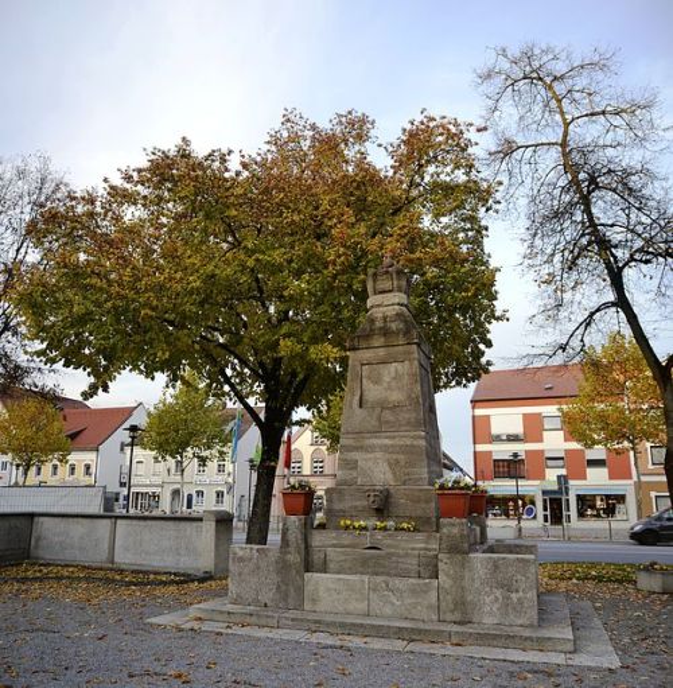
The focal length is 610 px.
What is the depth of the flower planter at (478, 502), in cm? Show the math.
Opposite edges: (477, 492), (477, 515)
Actual span ≈ 38.2 cm
Span in the image = 515 − 492 = 23 px
Distance from the camera = focal length × actual span / span in the image = 610 × 38.2 / 23 = 1013.1 cm
